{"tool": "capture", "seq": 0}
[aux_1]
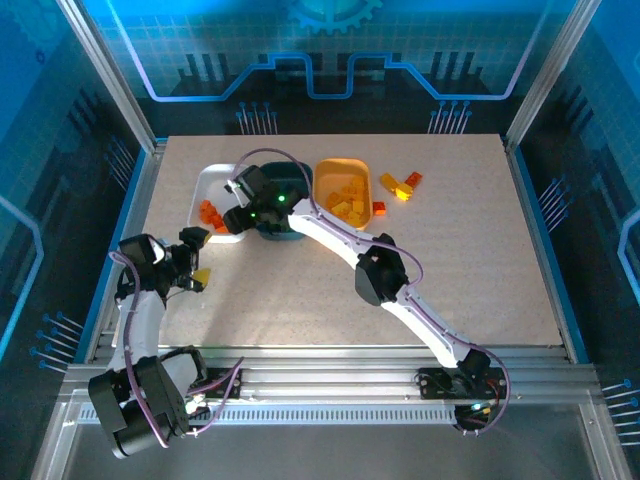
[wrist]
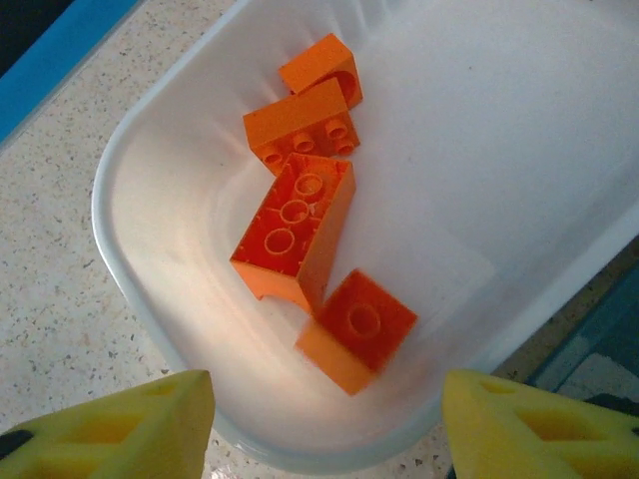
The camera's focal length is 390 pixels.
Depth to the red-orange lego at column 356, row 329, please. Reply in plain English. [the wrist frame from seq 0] Looking through the camera, the red-orange lego at column 356, row 329 is about 15.2 cm away.
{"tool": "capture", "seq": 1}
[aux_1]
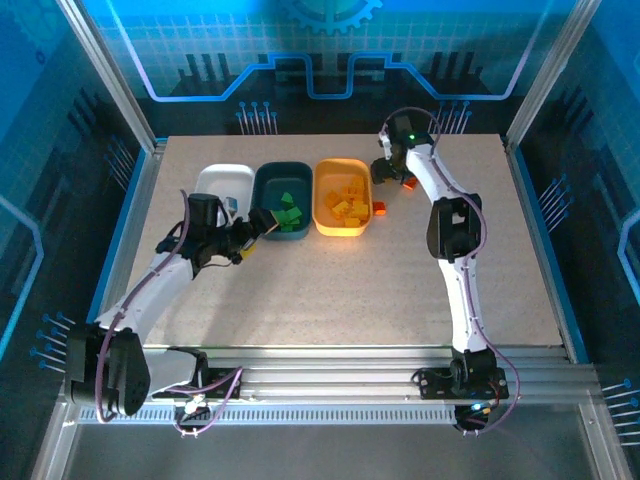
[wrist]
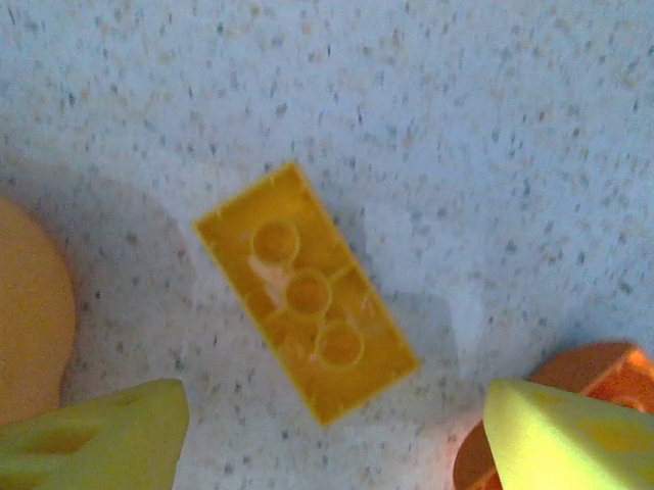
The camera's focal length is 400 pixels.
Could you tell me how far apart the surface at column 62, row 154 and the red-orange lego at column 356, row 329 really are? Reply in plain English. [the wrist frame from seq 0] Measured in 3D, the distance from the surface at column 62, row 154 to the red-orange lego at column 356, row 329 is 24.0 cm.
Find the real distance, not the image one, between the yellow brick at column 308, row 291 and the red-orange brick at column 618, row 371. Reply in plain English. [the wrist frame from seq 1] A string stretched from the yellow brick at column 308, row 291 to the red-orange brick at column 618, row 371 would measure 8.8 cm.
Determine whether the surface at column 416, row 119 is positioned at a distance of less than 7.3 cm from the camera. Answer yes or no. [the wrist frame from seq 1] no
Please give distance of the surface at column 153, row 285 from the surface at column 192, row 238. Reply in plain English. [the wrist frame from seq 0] From the surface at column 153, row 285 to the surface at column 192, row 238 it is 6.0 cm.
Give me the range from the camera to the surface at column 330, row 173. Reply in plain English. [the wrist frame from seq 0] In camera coordinates, the surface at column 330, row 173 has a depth of 17.4 cm.
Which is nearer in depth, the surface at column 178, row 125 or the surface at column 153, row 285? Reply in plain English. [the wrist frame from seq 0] When the surface at column 178, row 125 and the surface at column 153, row 285 are compared by distance to the camera, the closer is the surface at column 153, row 285.
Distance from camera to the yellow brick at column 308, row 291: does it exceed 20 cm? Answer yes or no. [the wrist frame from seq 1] no
